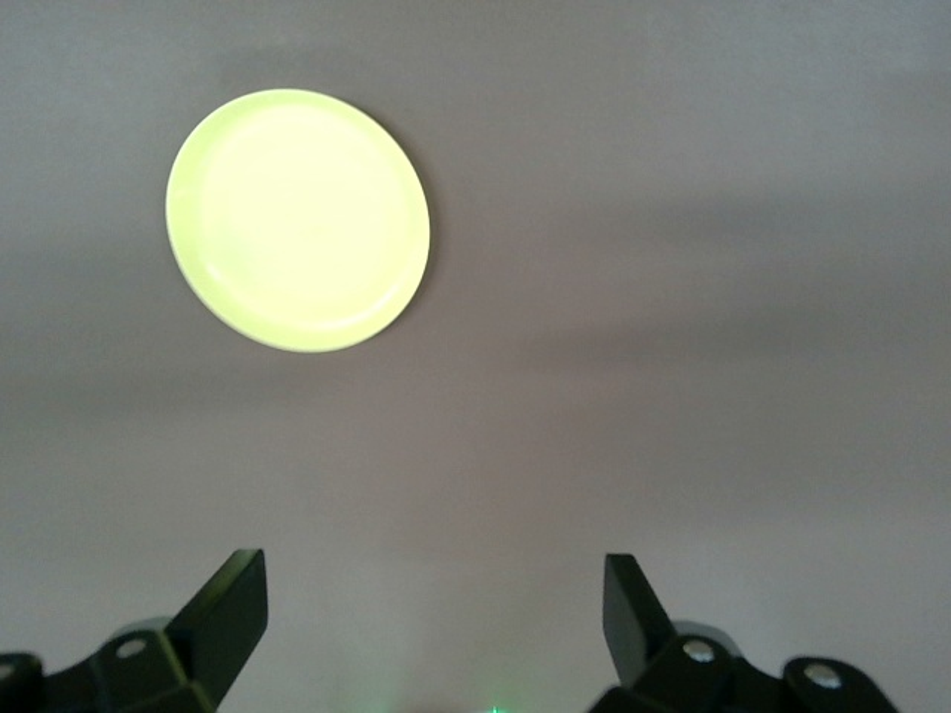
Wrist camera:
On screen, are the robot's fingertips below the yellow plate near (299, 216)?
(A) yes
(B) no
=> A
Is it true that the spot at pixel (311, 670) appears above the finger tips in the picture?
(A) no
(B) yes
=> A
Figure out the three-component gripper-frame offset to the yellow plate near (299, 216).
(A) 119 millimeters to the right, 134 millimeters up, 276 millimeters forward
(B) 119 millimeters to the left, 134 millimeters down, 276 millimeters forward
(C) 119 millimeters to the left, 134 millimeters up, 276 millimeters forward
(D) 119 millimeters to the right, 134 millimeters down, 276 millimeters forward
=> C
